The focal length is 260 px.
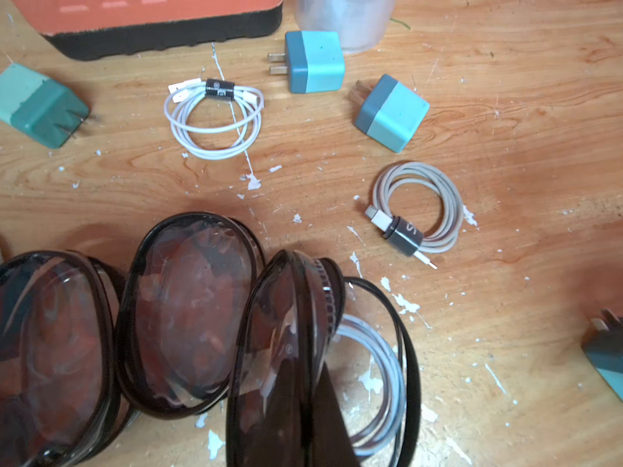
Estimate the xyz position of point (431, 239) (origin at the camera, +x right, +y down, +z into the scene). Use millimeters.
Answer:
(89, 4, 195)

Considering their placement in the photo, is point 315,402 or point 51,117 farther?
point 51,117

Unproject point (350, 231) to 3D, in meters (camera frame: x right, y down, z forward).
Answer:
(0.030, -0.002, 0.199)

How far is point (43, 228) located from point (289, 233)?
168mm

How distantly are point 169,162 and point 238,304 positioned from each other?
0.116 metres

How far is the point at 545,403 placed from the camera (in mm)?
182

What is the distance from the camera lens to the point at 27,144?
0.632 feet

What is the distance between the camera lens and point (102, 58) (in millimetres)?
217

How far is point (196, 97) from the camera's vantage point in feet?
0.674

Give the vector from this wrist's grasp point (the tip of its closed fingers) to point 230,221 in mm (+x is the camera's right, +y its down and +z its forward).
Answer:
(-53, -55, 76)

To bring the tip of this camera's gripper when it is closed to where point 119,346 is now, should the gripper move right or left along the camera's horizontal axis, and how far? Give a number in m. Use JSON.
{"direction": "left", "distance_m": 0.104}

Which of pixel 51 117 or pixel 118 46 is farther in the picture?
pixel 118 46

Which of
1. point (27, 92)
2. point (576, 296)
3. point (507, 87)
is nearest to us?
point (27, 92)

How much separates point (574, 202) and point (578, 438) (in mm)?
167

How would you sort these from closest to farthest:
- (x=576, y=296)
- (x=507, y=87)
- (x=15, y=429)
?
(x=15, y=429), (x=576, y=296), (x=507, y=87)

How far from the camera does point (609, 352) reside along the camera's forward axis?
179mm

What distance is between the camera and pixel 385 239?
19.1 cm

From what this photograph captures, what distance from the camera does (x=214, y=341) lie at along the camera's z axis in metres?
0.171

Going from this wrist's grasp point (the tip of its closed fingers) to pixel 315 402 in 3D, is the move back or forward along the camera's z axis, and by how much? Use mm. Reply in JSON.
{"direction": "back", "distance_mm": 23}

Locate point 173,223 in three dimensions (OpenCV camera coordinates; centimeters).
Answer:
(-8.8, -0.6, 16.7)

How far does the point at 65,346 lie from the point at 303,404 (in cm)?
17.3

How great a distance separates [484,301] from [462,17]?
272 mm

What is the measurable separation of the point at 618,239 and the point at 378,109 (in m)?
0.226

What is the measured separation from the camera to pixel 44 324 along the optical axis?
0.159 metres

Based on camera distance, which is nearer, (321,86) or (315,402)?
(315,402)

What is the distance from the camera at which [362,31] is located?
0.747 ft

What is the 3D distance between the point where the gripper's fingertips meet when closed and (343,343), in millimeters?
87
